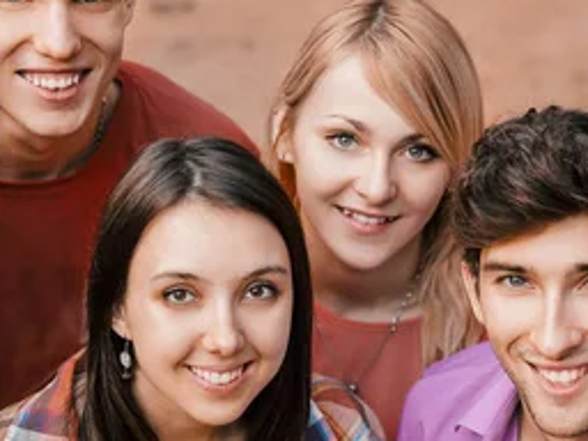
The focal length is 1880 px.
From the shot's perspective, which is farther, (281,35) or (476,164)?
(281,35)

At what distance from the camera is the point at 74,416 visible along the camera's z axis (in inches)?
135

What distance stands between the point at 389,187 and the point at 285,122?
383mm

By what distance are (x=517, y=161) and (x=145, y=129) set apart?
1217 mm

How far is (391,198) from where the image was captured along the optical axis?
4.00 metres

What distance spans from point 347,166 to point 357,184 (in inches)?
2.0

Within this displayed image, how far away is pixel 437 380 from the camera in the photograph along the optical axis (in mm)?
3785

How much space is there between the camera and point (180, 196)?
329 centimetres

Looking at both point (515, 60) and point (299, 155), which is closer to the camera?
point (299, 155)

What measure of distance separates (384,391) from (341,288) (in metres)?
0.27

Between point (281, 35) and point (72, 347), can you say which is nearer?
point (72, 347)

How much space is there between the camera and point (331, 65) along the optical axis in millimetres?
4090

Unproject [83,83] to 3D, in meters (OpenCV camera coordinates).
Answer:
(-0.45, -0.29, 3.98)

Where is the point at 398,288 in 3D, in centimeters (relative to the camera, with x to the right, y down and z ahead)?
(23, 15, 421)

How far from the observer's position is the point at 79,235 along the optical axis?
420cm

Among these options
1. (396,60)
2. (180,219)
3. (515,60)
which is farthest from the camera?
(515,60)

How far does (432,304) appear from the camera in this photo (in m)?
4.13

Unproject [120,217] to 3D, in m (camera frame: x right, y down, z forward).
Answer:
(-0.31, -0.01, 3.34)

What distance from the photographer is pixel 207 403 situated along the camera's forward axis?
130 inches

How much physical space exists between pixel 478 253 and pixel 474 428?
13.5 inches

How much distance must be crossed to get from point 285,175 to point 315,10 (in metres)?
3.38

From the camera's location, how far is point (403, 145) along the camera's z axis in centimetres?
401

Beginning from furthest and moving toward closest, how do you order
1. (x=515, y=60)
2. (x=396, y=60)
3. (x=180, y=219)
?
1. (x=515, y=60)
2. (x=396, y=60)
3. (x=180, y=219)
